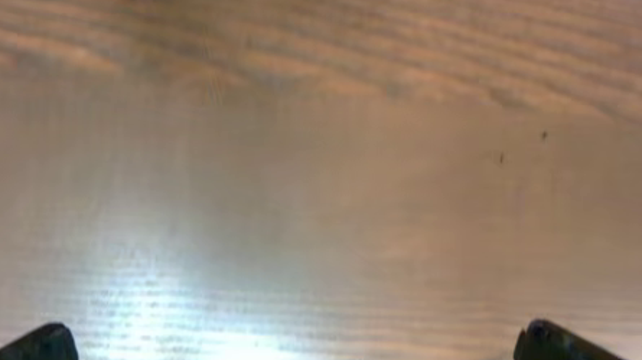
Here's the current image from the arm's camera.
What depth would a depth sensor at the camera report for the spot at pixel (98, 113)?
Roughly 26.7 cm from the viewpoint.
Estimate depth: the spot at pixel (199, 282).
Depth: 29.1 cm.
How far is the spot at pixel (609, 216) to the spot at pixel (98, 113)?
Somewhere around 37.1 cm.
